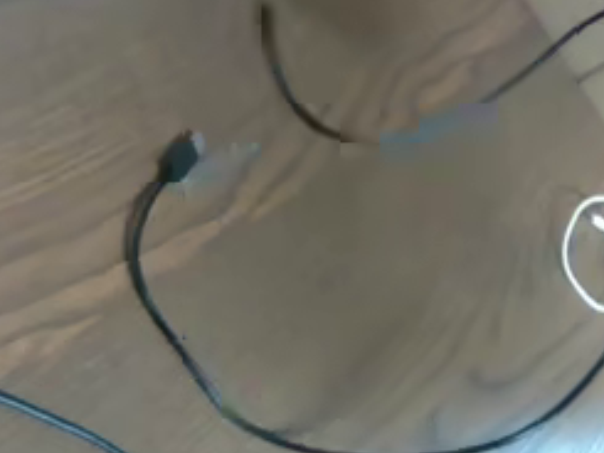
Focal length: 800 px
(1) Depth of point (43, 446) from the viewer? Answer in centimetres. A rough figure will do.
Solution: 38
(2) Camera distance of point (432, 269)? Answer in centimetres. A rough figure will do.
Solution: 63
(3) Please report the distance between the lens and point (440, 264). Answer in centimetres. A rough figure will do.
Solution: 64
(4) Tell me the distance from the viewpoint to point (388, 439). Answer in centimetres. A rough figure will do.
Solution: 54
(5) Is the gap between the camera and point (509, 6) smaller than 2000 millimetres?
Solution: Yep
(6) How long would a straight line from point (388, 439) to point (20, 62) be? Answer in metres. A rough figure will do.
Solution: 0.33
